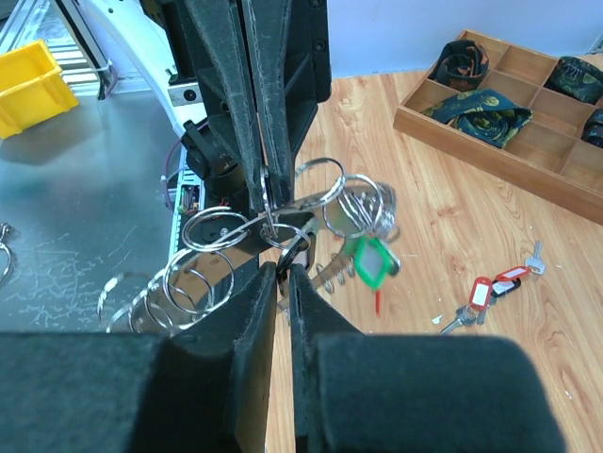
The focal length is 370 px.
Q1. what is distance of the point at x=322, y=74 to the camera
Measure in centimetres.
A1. roughly 17.0 cm

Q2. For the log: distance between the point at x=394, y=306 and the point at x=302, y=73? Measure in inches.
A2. roughly 15.2 in

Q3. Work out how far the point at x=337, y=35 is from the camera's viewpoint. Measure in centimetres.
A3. roughly 70.7 cm

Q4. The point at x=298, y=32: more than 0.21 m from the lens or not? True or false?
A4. false

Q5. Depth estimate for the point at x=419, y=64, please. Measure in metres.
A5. roughly 0.772 m

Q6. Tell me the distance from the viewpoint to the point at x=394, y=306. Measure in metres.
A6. roughly 0.480 m

